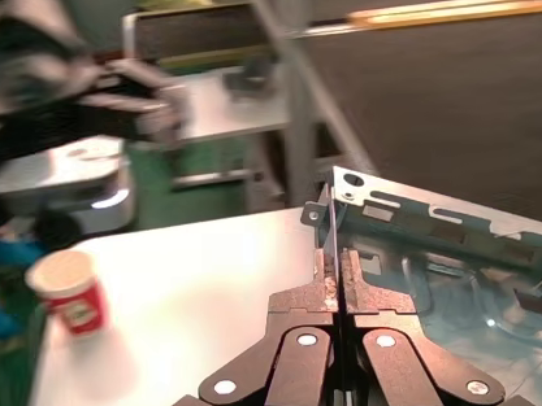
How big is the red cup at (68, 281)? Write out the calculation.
Actual size ≈ 11.1 cm
Opposite edges: (47, 255), (103, 323)
Size in pixels = sqrt((103 - 47)^2 + (323 - 255)^2) = 88 px
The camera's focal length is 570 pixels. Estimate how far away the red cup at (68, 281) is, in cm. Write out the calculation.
Depth = focal length * actual size / size in pixels = 570 * 11.1 / 88 = 71.9 cm
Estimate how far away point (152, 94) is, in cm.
30.5
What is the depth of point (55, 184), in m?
1.966
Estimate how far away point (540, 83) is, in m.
0.733
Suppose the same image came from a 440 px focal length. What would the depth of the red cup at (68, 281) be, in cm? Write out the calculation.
Depth = focal length * actual size / size in pixels = 440 * 11.1 / 88 = 55.5 cm
